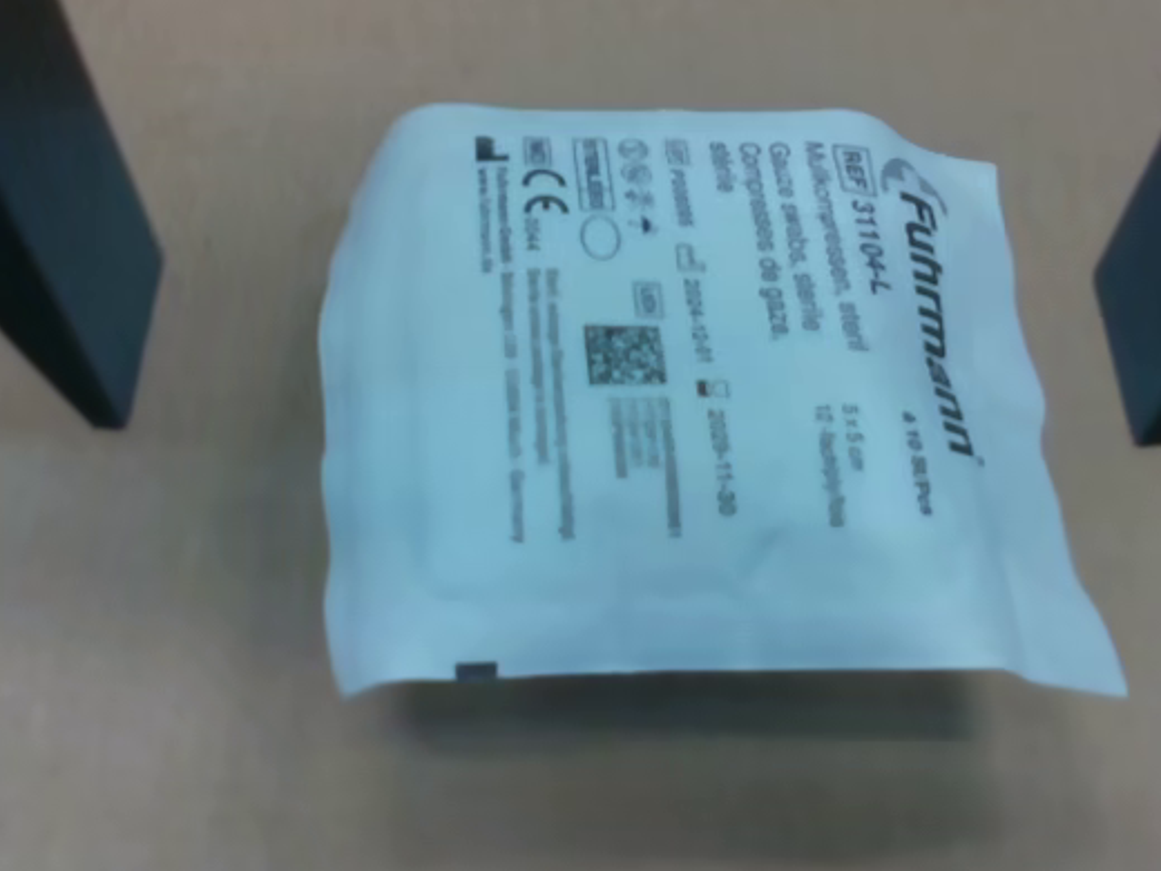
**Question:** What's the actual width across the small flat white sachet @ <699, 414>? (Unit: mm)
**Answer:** Maybe 84 mm.

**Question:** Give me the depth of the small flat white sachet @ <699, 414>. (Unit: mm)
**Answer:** I'd estimate 142 mm.

